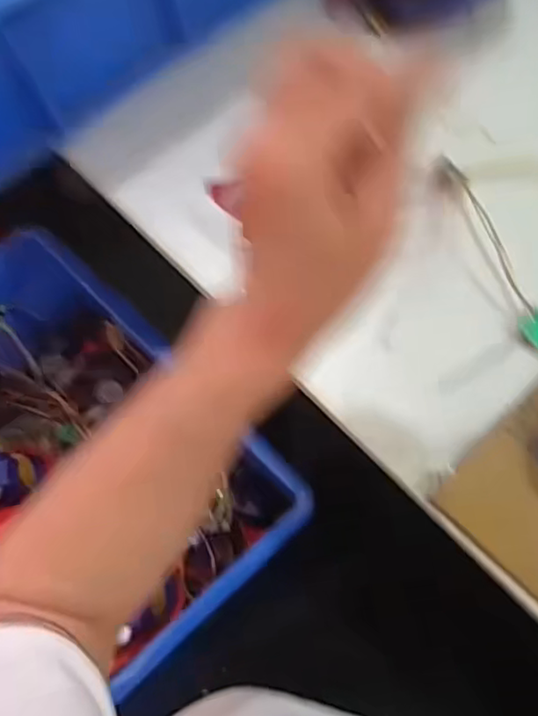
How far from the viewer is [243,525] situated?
2.048 feet

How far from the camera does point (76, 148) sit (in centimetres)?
50.1

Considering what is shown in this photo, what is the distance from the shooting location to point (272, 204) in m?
0.247

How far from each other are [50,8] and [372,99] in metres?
0.290

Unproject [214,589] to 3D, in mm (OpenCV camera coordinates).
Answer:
(-44, 198, 517)

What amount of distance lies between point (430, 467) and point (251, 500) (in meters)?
0.293

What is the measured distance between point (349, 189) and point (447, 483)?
209mm

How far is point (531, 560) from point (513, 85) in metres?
0.386

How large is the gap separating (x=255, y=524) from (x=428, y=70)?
0.445 m

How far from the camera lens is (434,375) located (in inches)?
16.01

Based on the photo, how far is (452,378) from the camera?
1.326 feet

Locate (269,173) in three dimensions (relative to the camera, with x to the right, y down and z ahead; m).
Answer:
(0.002, -0.070, 0.244)

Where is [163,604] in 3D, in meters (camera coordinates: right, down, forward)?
(-0.093, 0.226, 0.559)

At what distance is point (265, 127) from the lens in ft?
0.794

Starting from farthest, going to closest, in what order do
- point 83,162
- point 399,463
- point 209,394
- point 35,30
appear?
point 83,162 → point 35,30 → point 399,463 → point 209,394

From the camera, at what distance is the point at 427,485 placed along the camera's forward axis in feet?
1.246

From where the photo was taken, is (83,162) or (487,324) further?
(83,162)

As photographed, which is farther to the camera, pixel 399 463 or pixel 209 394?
pixel 399 463

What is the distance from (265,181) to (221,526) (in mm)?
432

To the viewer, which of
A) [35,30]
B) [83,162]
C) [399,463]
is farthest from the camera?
[83,162]

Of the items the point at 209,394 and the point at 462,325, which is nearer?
the point at 209,394

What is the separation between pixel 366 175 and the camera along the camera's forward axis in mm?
243

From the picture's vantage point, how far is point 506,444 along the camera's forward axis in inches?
14.61
